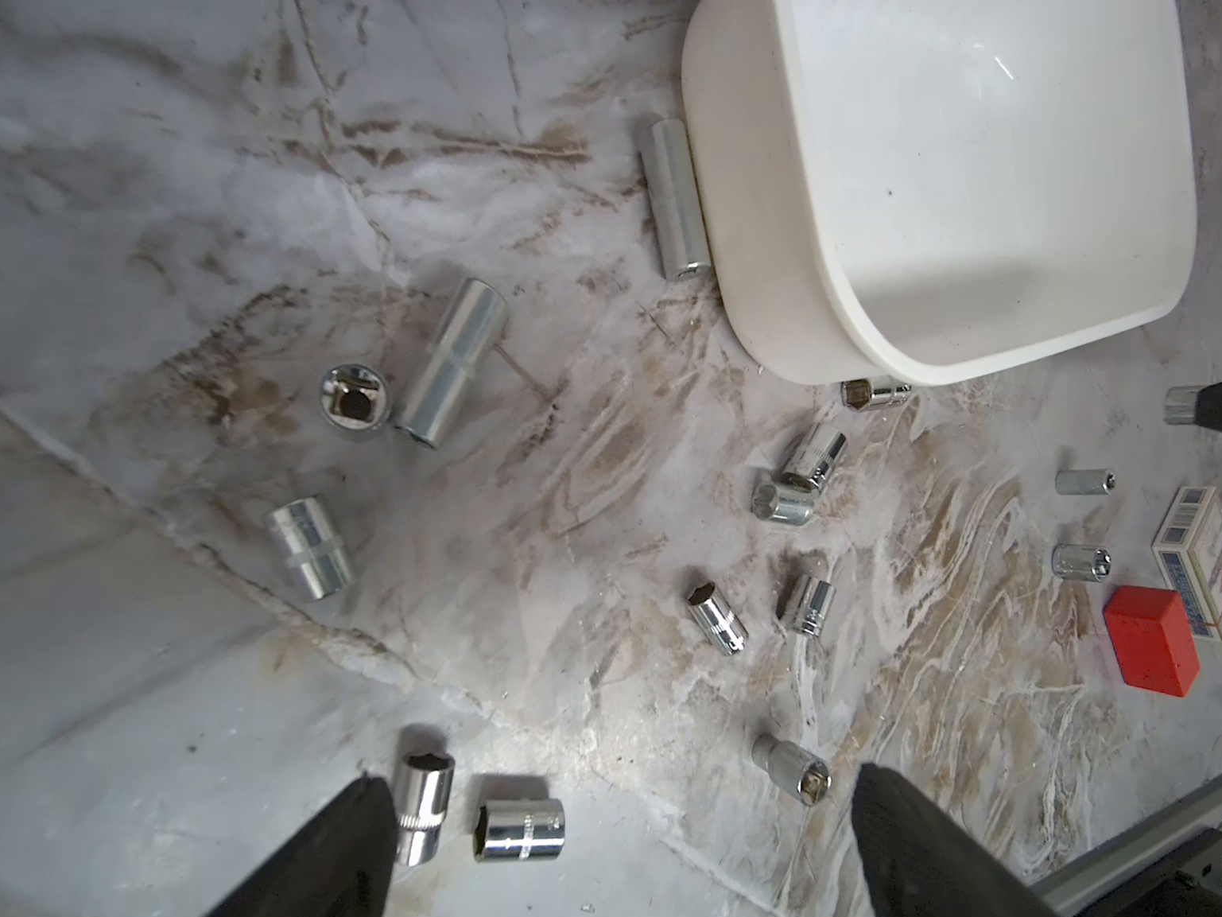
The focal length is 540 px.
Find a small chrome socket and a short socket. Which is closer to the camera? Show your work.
Small chrome socket: pixel (1082, 561), depth: about 30.5 cm
Short socket: pixel (716, 618), depth: about 19.8 cm
Compare the depths: 19.8 < 30.5
Closer to the camera: short socket
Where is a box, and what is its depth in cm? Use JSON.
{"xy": [1193, 551], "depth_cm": 36.0}
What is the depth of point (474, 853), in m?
0.16
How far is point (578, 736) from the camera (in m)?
0.19
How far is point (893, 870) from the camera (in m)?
0.08
